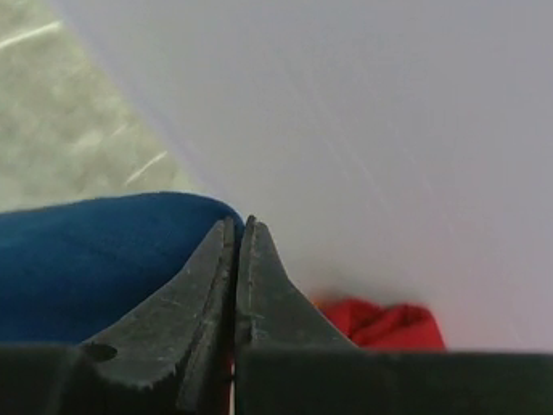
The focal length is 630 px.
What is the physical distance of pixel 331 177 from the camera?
0.293m

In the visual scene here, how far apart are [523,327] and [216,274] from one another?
9.95 inches

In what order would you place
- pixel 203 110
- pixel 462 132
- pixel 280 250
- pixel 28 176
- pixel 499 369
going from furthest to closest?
pixel 280 250, pixel 203 110, pixel 28 176, pixel 462 132, pixel 499 369

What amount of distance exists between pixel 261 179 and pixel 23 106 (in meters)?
0.117

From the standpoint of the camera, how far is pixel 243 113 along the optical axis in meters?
0.283

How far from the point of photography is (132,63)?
0.944ft

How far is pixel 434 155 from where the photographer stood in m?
0.255

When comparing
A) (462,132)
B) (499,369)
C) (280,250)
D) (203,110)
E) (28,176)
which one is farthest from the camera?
(280,250)

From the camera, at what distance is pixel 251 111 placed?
280mm

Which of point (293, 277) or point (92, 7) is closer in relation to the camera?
point (92, 7)

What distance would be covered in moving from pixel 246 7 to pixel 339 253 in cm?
15.0

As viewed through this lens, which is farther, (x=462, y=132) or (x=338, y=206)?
(x=338, y=206)

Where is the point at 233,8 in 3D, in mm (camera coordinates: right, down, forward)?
(-17, -77, 239)

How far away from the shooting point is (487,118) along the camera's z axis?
23.0 centimetres

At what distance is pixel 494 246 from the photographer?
28.2 centimetres

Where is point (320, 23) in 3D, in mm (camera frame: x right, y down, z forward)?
(16, -68, 228)

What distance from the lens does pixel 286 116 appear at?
27.3cm

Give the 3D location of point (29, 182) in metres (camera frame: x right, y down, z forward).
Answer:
(-0.104, -0.011, 0.263)

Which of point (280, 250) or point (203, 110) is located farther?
point (280, 250)

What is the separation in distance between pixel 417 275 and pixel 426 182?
72 millimetres

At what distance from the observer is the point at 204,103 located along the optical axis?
28.9 centimetres

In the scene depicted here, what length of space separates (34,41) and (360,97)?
0.143m
